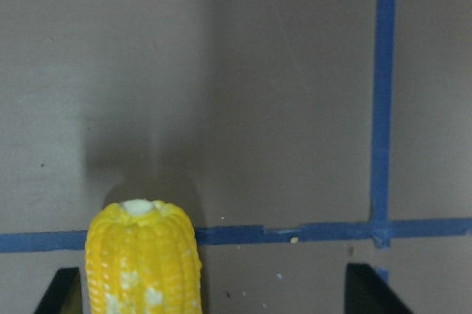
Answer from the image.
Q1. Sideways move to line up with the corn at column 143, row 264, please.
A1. 2.6 cm left.

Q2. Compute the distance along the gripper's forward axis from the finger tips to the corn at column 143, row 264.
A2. 1.6 cm.

